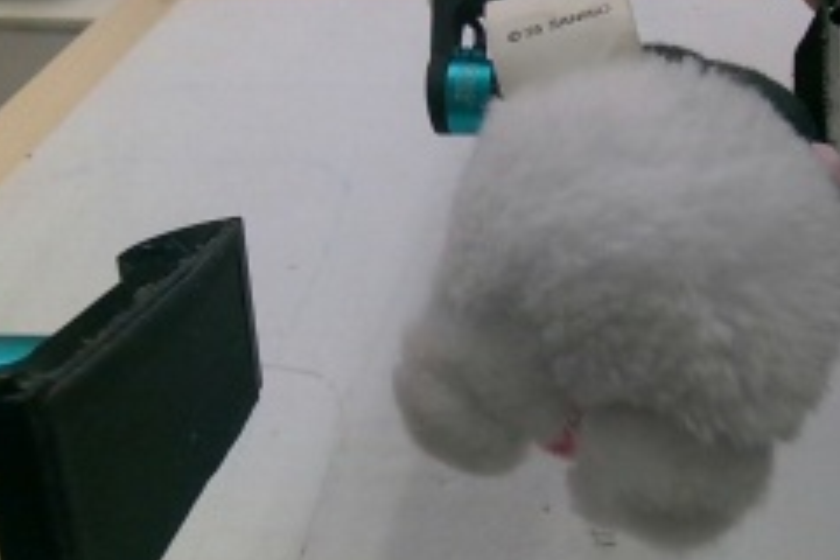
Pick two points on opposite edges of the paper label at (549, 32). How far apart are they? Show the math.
Physical size ≈ 1.8 cm
Endpoints: (490, 51), (628, 9)
Apparent size = √((628 − 490)² + (51 − 9)²) = 144 px
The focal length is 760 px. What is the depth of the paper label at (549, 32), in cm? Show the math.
Depth = focal length × physical size ÷ apparent size = 760 × 1.8 ÷ 144 = 9.5 cm
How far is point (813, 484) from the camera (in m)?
0.26
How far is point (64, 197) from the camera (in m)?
0.40
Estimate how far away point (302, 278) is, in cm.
34.8
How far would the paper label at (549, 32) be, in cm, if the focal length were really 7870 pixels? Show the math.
Depth = focal length × physical size ÷ apparent size = 7870 × 1.8 ÷ 144 = 98.4 cm
